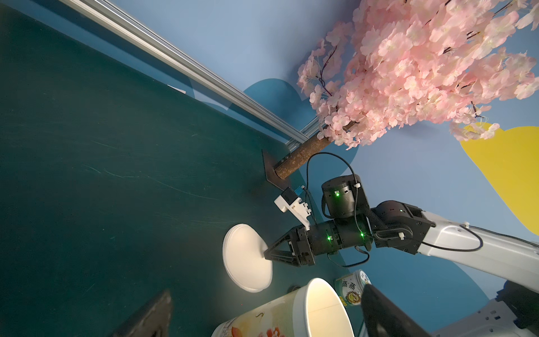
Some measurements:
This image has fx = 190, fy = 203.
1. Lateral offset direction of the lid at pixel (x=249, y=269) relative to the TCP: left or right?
left
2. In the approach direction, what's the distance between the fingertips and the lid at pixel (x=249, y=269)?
181 millimeters
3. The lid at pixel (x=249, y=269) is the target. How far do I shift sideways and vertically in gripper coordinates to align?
left by 30 millimeters, then down by 211 millimeters
